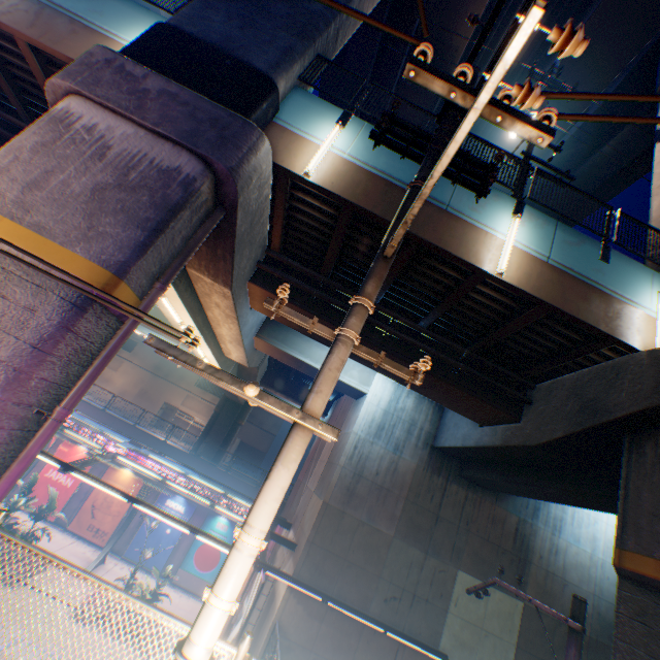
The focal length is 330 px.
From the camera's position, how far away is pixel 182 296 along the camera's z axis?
9.81 meters

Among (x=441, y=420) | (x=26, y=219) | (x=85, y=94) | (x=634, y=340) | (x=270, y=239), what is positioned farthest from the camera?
(x=441, y=420)

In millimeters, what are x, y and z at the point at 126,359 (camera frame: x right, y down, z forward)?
(-27523, 3972, 44594)

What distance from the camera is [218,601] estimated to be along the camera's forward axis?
2.37 metres

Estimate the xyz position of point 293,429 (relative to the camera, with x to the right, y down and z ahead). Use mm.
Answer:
(-320, 869, 2881)

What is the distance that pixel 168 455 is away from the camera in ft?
77.3

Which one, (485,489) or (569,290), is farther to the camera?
(485,489)

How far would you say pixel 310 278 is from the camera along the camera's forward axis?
10.7 m

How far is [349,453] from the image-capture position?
46.9 feet

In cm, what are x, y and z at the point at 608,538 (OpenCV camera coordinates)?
(1271, 951, 1503)

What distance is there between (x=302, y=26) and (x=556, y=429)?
12377mm

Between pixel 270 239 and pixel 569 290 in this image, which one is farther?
pixel 270 239

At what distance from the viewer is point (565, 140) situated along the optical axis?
17453mm

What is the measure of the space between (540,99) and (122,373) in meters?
51.5

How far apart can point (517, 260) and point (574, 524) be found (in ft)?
46.8

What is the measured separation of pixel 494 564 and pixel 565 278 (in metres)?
12.5

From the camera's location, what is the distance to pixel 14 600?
14.0 m

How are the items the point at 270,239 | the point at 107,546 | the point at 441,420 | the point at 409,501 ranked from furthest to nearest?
the point at 107,546 → the point at 441,420 → the point at 409,501 → the point at 270,239

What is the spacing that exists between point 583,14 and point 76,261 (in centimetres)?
2226

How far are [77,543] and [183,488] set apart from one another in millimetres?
13087

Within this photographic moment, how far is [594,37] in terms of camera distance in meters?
14.2

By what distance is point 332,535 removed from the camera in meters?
13.1
